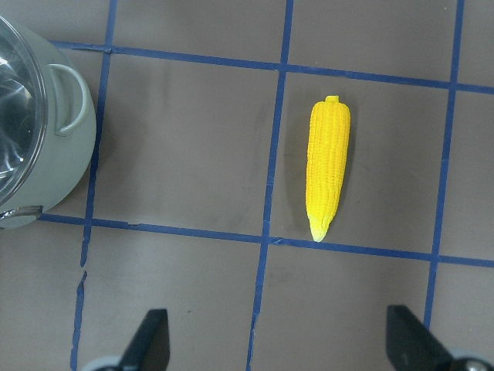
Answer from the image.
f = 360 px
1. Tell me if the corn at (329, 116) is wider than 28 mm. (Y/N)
Y
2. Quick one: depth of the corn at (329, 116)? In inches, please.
approximately 17.8 in
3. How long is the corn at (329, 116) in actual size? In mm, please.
approximately 191 mm
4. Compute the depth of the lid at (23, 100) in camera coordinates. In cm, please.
approximately 45.5 cm
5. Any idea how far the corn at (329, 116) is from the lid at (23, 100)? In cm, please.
approximately 39.0 cm
